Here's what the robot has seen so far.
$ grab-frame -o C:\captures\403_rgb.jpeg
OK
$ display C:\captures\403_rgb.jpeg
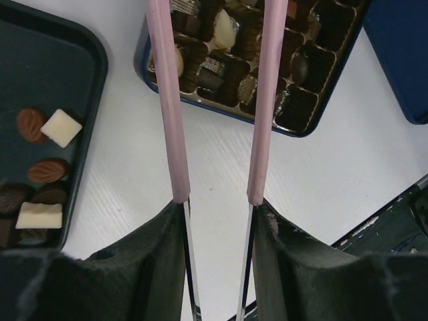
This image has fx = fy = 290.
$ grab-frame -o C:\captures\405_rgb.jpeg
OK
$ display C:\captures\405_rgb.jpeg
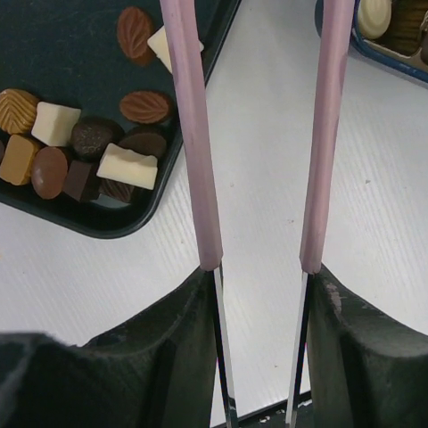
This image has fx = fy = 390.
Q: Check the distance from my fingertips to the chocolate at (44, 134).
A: 7.3 in.
